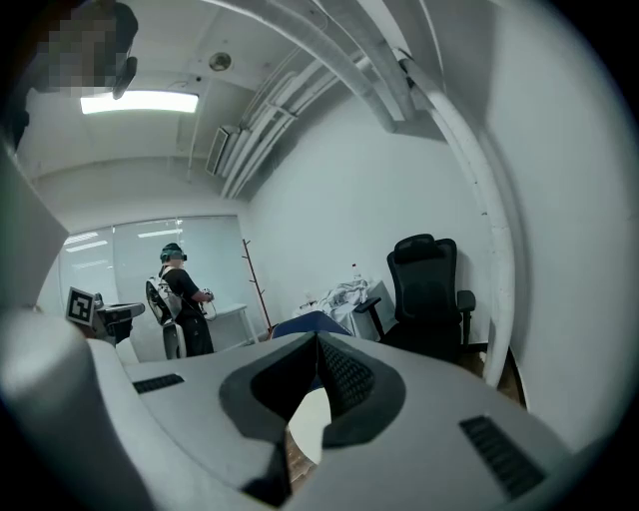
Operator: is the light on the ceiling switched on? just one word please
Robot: yes
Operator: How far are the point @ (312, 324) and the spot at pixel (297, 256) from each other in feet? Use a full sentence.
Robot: The Euclidean distance from the point @ (312, 324) to the spot at pixel (297, 256) measures 4.3 ft.
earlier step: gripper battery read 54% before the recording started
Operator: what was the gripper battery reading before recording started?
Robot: it was 54%
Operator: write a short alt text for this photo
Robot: a fisheye view from a gripper of a white room with pipes overhead and someone in a headset standing near a glass panel.
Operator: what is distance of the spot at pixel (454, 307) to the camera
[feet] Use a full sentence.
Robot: In camera coordinates, the spot at pixel (454, 307) has a depth of 2.4 ft.
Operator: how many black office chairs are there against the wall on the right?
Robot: there's one black office chair.
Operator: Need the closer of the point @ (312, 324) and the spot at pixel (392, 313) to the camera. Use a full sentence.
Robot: Between the point @ (312, 324) and the spot at pixel (392, 313), the lens is nearest to the point @ (312, 324).
